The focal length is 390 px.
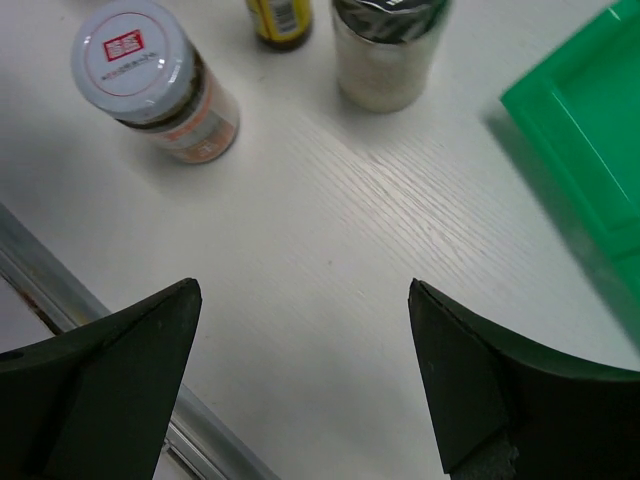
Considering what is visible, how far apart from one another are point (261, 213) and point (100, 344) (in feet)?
0.655

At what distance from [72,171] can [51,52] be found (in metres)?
0.098

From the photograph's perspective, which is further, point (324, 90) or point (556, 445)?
point (324, 90)

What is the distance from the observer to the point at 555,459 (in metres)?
0.062

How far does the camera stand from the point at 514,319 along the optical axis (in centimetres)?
25.9

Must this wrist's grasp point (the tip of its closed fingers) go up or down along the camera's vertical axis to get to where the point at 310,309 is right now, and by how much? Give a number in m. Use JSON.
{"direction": "down", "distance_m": 0.027}

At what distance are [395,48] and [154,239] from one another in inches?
8.09

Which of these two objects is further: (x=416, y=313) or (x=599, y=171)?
(x=599, y=171)

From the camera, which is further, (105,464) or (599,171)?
(599,171)

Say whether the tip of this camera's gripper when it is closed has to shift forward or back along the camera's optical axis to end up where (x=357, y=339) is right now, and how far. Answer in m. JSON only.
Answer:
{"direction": "forward", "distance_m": 0.118}

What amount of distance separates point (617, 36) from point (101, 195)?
34.6cm

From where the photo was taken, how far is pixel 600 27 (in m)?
0.197

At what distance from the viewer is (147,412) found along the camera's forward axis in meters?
0.106

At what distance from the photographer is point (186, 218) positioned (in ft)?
0.932

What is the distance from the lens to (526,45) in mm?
271

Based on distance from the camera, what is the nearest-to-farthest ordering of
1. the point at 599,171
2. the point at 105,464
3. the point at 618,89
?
the point at 105,464 < the point at 599,171 < the point at 618,89

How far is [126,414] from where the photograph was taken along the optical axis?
95 millimetres

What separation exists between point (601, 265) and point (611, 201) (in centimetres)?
5.5

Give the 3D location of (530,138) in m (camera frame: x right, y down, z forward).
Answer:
(0.131, -0.067, 0.242)

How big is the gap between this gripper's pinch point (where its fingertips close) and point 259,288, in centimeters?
13.2

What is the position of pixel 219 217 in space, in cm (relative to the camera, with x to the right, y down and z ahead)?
(-7.3, -2.1, 28.2)

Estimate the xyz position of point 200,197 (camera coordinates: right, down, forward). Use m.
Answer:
(-0.087, -0.035, 0.284)

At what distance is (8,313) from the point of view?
28.9 cm

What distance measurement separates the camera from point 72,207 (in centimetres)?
29.3

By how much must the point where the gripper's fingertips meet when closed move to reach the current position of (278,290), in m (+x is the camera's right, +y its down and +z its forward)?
(-0.023, 0.015, 0.125)

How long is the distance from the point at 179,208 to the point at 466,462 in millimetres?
250

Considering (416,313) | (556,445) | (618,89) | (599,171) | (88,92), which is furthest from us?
(618,89)
